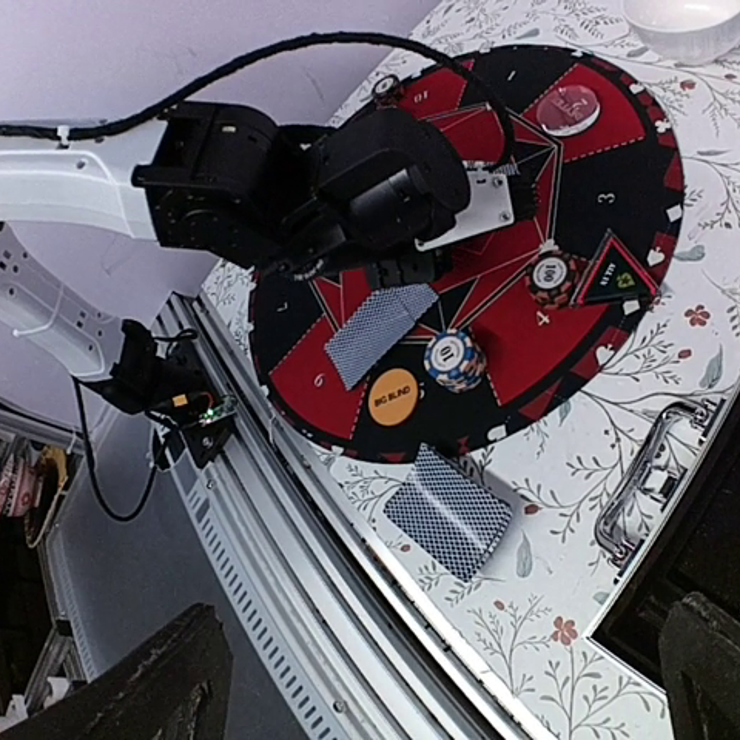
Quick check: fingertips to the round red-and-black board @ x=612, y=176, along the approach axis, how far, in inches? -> The round red-and-black board @ x=612, y=176: 14.3 in.
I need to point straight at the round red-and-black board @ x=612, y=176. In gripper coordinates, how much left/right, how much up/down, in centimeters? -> It's 14.3 cm right and 6.0 cm up.
